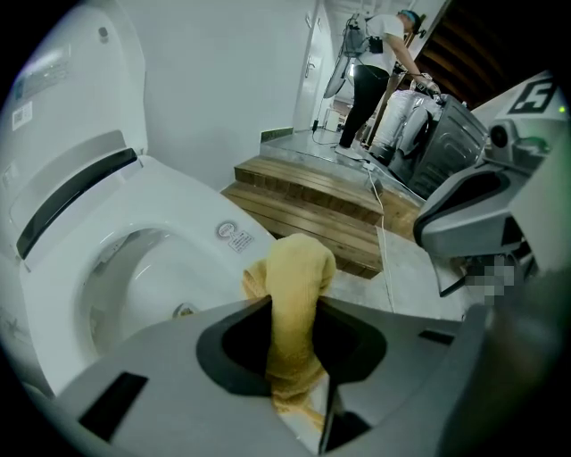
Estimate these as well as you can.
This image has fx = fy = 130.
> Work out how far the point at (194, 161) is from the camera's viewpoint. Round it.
~53 centimetres
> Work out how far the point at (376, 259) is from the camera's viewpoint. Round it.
~60 centimetres
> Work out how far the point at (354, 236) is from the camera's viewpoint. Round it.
~69 centimetres
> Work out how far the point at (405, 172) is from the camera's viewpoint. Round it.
~93 centimetres
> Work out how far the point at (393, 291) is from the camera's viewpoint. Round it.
~59 centimetres
